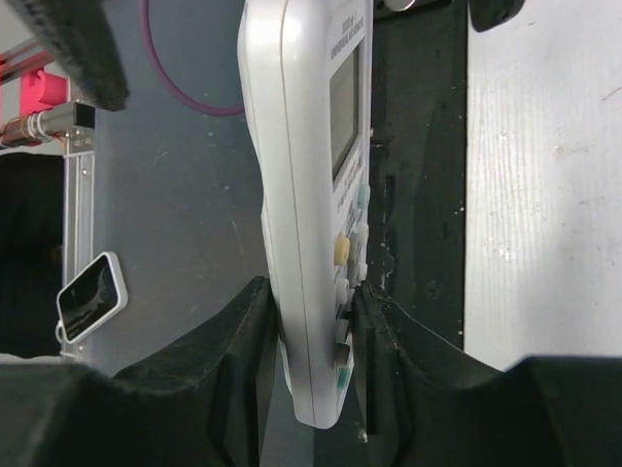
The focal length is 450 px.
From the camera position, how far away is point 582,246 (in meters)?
0.269

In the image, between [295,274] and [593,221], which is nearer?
[295,274]

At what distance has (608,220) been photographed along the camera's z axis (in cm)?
26.1

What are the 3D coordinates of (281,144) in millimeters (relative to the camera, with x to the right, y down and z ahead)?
(-5, -17, 84)

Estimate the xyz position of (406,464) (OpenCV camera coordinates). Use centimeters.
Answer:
(1.6, 3.8, 7.3)

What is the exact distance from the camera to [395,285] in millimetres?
344

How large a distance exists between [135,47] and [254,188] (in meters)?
0.289

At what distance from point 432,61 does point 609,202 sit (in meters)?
0.157

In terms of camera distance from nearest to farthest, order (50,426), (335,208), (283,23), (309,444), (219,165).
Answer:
(50,426), (283,23), (335,208), (309,444), (219,165)

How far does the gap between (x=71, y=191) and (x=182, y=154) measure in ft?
0.858

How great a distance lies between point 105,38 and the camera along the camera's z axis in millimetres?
90

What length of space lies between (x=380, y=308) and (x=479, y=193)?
223 mm

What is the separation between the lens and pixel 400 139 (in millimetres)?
344

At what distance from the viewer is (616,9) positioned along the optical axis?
26.1cm

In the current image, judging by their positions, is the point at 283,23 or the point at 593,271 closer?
the point at 283,23

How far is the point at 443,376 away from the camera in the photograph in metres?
0.070

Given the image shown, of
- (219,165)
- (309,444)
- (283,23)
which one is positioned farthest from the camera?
(219,165)

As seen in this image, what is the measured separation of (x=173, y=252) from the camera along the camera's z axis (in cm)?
51.2

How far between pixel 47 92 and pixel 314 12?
761 millimetres

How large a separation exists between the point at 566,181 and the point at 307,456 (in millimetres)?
303

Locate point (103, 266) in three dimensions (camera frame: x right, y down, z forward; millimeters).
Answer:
(-266, 42, 578)

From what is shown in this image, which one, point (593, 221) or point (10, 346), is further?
point (10, 346)

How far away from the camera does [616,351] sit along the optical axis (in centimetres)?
25.7
